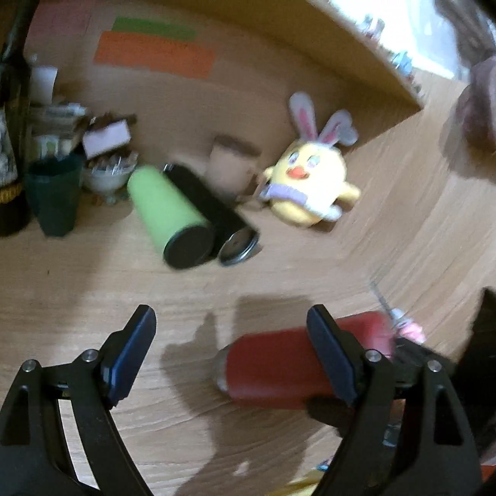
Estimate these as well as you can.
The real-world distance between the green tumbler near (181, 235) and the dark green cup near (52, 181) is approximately 15 cm.
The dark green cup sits 18 cm from the camera.
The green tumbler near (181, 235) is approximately 6 cm in width.
